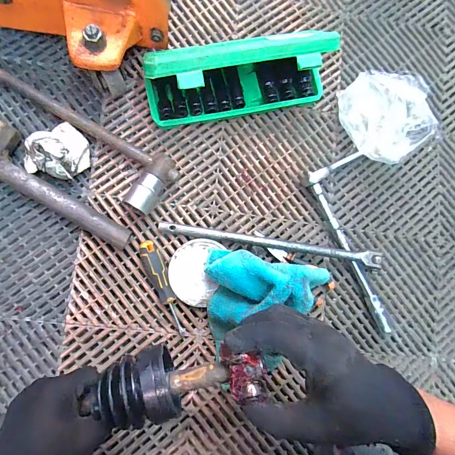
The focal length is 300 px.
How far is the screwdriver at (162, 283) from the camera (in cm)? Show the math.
Edges: (145, 240), (182, 337)
Actual size across the line of sight ≈ 15.8 cm
Size in pixels = √((182 - 145)² + (337 - 240)²) = 104 px
Distance from the camera = focal length × actual size / size in pixels = 300 × 15.8 / 104 = 45.6 cm
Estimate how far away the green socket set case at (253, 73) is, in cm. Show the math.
Edges: (143, 76), (339, 48)
Actual size across the line of sight ≈ 30.7 cm
Size in pixels = √((339 - 143)² + (76 - 48)²) = 198 px
Distance from the camera = focal length × actual size / size in pixels = 300 × 30.7 / 198 = 46.5 cm
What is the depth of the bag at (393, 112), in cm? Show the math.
Edges: (339, 121), (438, 121)
Actual size across the line of sight ≈ 16.5 cm
Size in pixels = 438 - 339 = 99 px
Distance from the camera = focal length × actual size / size in pixels = 300 × 16.5 / 99 = 50.0 cm
